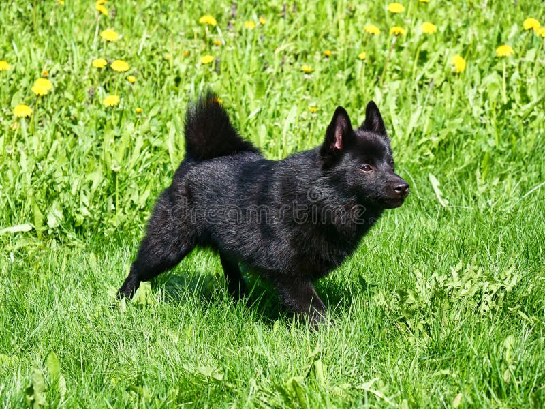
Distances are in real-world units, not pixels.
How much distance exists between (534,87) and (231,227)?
3.42 metres

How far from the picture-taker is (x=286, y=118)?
17.1ft

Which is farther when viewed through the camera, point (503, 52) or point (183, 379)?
point (503, 52)

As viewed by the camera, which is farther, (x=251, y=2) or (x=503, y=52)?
(x=251, y=2)

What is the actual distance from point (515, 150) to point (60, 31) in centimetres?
419

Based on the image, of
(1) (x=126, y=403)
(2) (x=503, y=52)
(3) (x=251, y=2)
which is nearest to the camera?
(1) (x=126, y=403)

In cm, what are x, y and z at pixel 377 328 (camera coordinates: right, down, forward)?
(48, 57, 298)

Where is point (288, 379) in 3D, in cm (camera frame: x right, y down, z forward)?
(6, 70, 262)

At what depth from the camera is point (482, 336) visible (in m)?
2.76

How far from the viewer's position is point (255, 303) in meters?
3.77

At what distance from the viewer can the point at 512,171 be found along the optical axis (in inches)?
199

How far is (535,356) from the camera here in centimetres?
255

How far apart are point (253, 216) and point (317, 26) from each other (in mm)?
3716

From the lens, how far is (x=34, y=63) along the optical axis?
18.1ft

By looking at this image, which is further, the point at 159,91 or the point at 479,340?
the point at 159,91

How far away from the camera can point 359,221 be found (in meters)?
3.36

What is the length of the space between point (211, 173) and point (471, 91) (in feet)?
9.78

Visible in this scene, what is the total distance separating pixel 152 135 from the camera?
5086mm

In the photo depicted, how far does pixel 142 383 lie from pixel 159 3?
5110mm

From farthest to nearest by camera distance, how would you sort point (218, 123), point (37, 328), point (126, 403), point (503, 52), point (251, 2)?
point (251, 2) → point (503, 52) → point (218, 123) → point (37, 328) → point (126, 403)

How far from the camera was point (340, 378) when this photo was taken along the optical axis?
8.94 feet

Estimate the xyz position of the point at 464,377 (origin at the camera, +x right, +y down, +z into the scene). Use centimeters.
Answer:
(76, 69, 258)

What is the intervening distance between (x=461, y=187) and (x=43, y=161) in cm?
311
